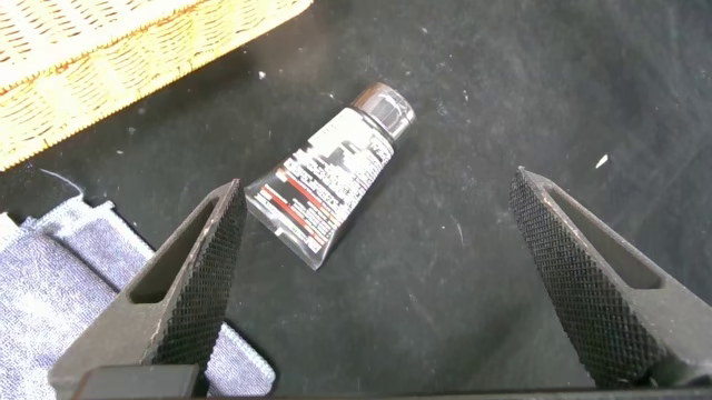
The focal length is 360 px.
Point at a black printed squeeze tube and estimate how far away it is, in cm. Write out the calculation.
Pixel: (305, 198)
Endpoints: (275, 235), (402, 97)
Span in pixels = sqrt((402 - 275)^2 + (235 - 97)^2) = 188 px
True span ≈ 13.1 cm
Distance = focal length * true span / span in pixels = 360 * 13.1 / 188 = 25.1 cm
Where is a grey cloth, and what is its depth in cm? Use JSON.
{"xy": [100, 253], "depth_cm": 21.6}
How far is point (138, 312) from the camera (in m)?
0.069
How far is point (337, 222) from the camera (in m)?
0.246
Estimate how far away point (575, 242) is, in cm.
8.7
